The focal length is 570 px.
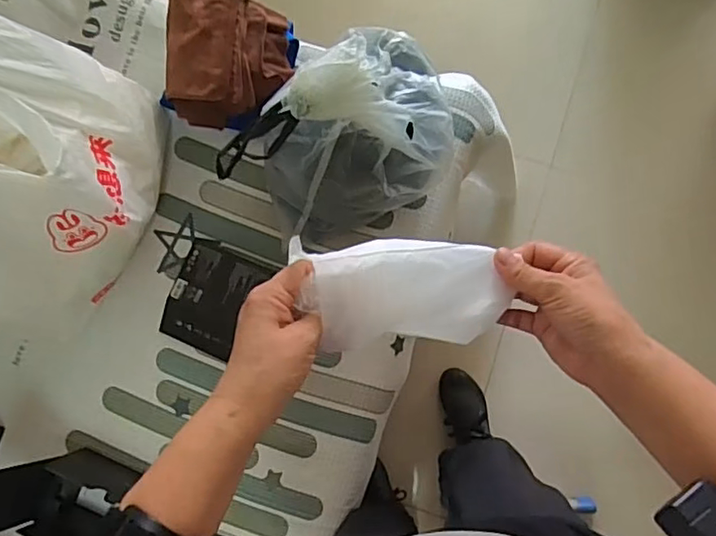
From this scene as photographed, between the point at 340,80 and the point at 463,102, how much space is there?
1.014ft

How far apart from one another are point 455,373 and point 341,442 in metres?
0.464

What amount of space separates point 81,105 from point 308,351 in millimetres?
518

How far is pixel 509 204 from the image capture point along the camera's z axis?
1.269 m

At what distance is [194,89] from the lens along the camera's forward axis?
0.796 meters

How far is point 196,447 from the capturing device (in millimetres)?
333

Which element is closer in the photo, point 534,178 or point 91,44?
point 91,44

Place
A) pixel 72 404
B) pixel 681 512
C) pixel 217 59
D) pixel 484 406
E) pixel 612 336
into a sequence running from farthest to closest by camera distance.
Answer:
pixel 484 406 → pixel 72 404 → pixel 217 59 → pixel 612 336 → pixel 681 512

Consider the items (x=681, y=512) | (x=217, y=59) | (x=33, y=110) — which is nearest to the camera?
(x=681, y=512)

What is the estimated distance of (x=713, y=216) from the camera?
1.360 metres

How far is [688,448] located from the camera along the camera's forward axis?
0.334 metres

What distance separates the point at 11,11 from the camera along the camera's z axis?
0.840 metres

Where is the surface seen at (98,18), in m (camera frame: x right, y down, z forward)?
(-0.423, -0.407, 0.935)

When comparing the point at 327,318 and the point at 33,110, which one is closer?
the point at 327,318

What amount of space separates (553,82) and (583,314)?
1084 millimetres

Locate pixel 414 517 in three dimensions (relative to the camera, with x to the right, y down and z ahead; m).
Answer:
(0.121, 0.535, 1.229)

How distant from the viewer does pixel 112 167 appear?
73.7 centimetres

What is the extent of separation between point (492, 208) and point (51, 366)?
2.977ft

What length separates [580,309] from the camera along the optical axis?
1.220 feet

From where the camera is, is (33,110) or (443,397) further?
(443,397)

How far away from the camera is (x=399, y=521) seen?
115.0 cm

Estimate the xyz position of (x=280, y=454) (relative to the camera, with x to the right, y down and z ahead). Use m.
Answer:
(-0.114, 0.278, 0.852)

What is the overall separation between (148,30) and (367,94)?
1.536 feet
